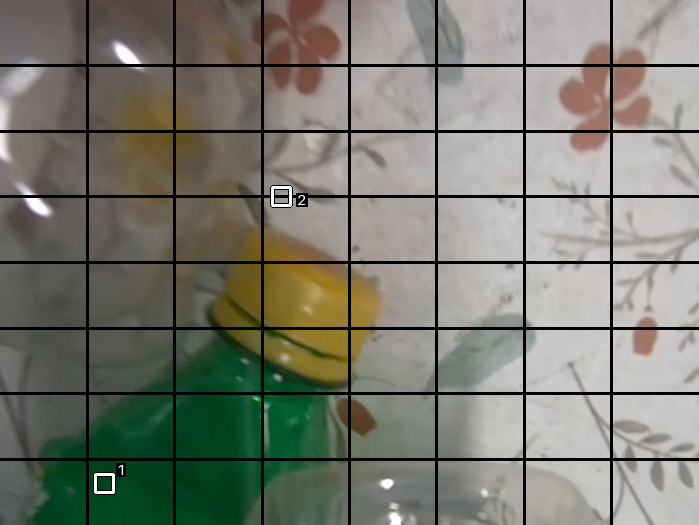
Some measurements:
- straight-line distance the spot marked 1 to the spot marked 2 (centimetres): 6.6
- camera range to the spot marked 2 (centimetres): 13.3
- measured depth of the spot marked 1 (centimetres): 11.8
